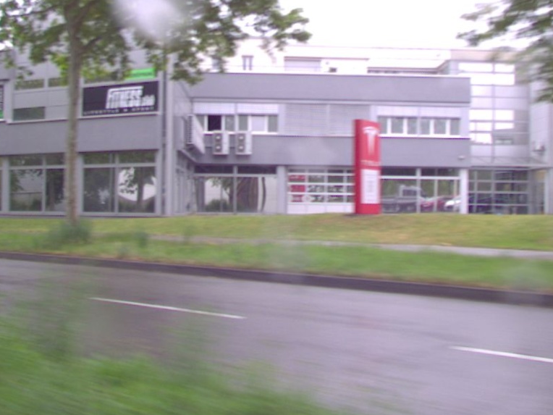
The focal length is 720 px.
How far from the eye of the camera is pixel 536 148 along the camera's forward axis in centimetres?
4364

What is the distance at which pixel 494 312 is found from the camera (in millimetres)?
10099

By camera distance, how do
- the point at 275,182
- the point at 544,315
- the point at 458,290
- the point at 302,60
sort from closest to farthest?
the point at 544,315, the point at 458,290, the point at 275,182, the point at 302,60

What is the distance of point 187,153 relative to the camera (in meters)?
35.7

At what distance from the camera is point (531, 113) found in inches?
1797

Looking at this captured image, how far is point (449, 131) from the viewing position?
43.2 metres

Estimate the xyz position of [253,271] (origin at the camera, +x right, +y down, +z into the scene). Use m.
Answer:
(-0.41, 1.13, 13.21)

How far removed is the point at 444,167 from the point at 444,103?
3710mm

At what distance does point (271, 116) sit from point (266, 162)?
8.93 feet

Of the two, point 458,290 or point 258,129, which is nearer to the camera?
point 458,290

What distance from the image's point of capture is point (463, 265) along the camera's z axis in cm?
1215

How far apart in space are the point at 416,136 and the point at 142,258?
3010 cm

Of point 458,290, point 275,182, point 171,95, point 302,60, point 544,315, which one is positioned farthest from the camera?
point 302,60

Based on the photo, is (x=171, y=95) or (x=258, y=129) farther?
(x=258, y=129)

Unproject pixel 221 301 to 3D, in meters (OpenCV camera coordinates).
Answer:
(-0.79, 1.33, 10.57)

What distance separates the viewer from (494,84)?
45970mm

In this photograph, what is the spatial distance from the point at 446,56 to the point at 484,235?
28893 millimetres

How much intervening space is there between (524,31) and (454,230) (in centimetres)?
801

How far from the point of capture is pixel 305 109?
4269 cm

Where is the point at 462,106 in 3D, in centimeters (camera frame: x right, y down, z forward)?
(1115, -593, 4291)

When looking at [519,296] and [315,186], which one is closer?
[519,296]

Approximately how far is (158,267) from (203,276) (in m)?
1.37

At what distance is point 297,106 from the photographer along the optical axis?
42.7 meters
